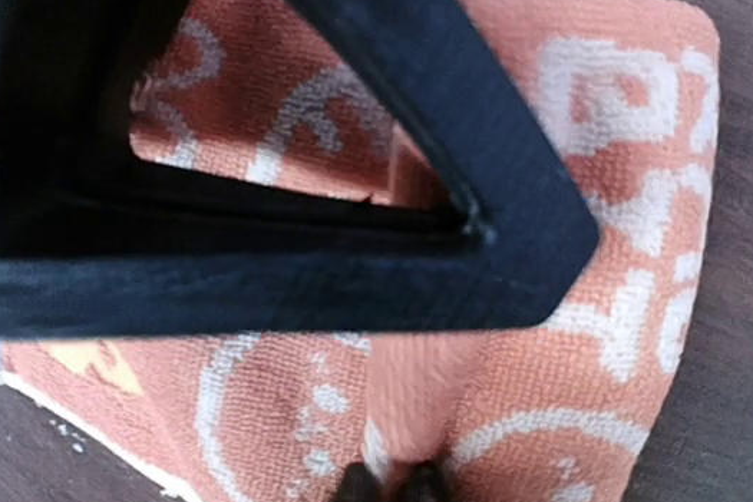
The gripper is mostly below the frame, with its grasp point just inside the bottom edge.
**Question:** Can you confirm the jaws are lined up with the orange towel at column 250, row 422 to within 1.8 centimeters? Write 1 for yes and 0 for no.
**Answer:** 0

